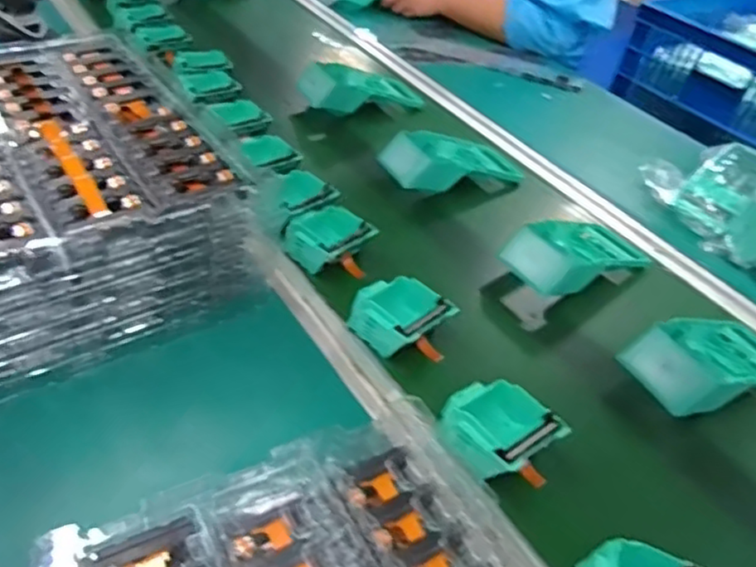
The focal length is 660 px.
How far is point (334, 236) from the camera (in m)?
0.69
